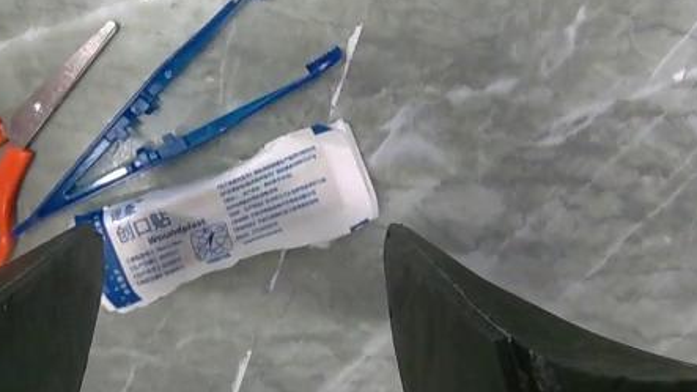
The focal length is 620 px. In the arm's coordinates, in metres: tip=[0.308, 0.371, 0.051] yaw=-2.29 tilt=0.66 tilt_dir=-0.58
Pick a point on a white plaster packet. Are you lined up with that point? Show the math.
White plaster packet: at (236, 211)
Going straight down, the gripper lands at: (255, 208)
Gap right in the picture ≈ -0.006 m
Gap up in the picture ≈ -0.001 m
Picture right, in the arm's axes = (cos(yaw), sin(yaw)) = (cos(-2.29), sin(-2.29)) = (-0.659, -0.752)
Picture up, in the arm's axes = (-sin(yaw), cos(yaw)) = (0.752, -0.659)
Move = gap right * picture right + gap up * picture up = -0.006 * (-0.659, -0.752) + (-0.001) * (0.752, -0.659) = (0.003, 0.005) m
Goal = tip + move = (0.308, 0.371) + (0.003, 0.005) = (0.311, 0.376) m
Length of the move = sqrt(0.003^2 + 0.005^2) = 0.006 m
Lined up (within 0.02 m)? 0.006 < 0.02, so yes
